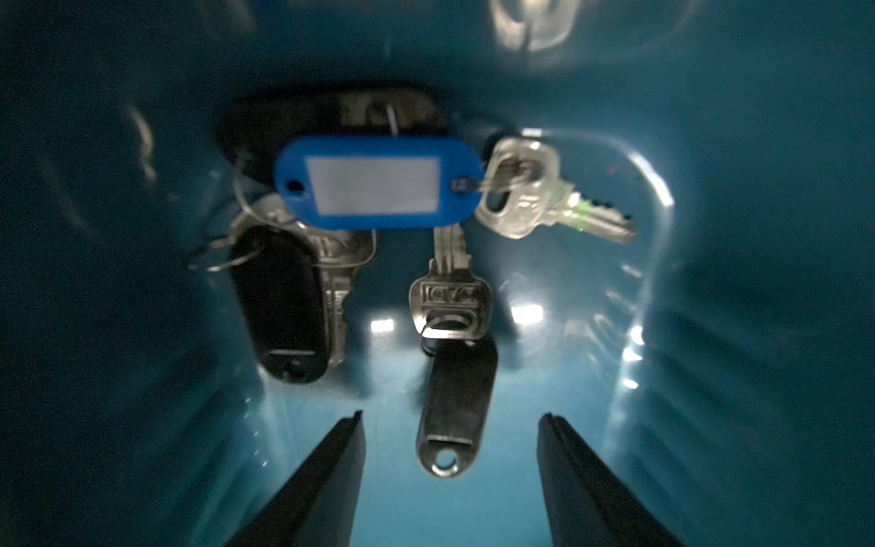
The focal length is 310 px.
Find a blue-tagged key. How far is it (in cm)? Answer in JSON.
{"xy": [351, 183], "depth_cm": 6.8}
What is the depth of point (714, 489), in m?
0.093
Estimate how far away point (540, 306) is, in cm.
10.0
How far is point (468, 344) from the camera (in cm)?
9.8
